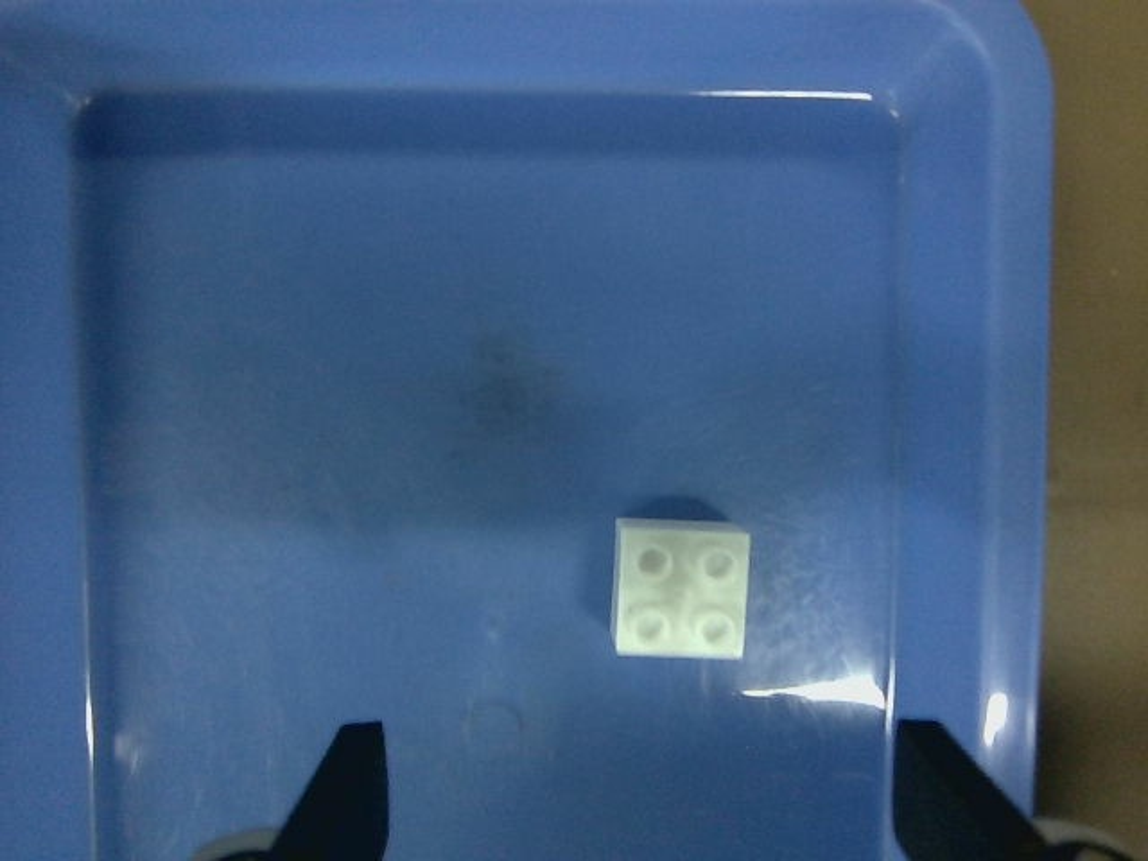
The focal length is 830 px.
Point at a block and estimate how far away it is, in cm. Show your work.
Position in the image: (678, 569)
Endpoints: (678, 655), (683, 521)
Size in the image = √((683 - 678)² + (655 - 521)²) = 134 px
Physical size ≈ 3.9 cm
Distance from the camera = focal length × physical size / size in the image = 830 × 3.9 / 134 = 24.2 cm
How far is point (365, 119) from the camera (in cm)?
24.5
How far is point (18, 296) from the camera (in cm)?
21.4
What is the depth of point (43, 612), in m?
0.222
